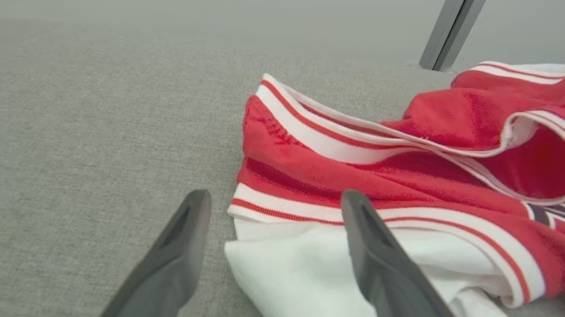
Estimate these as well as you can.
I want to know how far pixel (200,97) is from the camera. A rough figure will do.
25 centimeters
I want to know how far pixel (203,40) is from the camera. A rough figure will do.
35 centimeters
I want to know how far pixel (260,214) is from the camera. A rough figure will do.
16 centimeters
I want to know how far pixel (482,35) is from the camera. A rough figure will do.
59 centimeters
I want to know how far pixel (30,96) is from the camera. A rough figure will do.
24 centimeters
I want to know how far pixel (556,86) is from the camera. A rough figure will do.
19 centimeters
